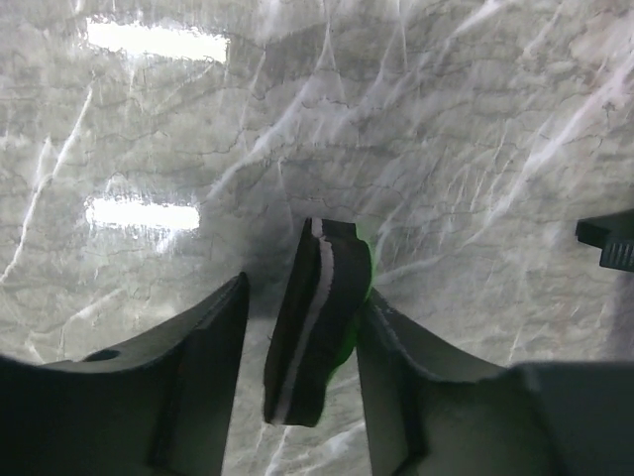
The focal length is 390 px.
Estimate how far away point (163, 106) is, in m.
0.125
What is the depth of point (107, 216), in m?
0.137
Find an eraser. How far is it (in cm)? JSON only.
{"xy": [317, 317], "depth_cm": 11.8}
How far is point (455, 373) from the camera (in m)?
0.065
